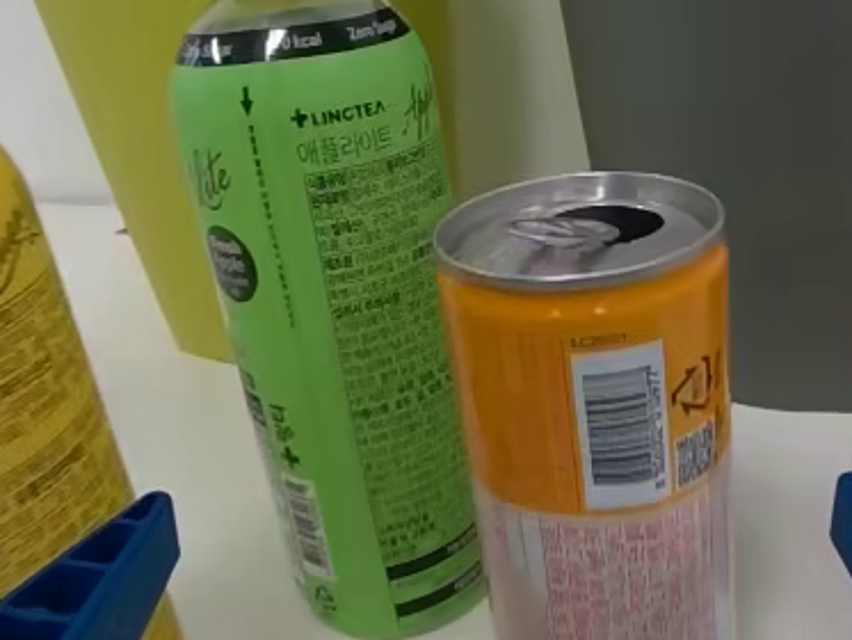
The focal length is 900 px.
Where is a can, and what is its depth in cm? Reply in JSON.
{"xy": [590, 355], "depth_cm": 14.2}
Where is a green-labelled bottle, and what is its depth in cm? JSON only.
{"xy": [309, 138], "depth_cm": 19.3}
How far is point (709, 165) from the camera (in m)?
0.30
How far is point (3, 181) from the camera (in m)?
0.15
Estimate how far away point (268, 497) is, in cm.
31.6
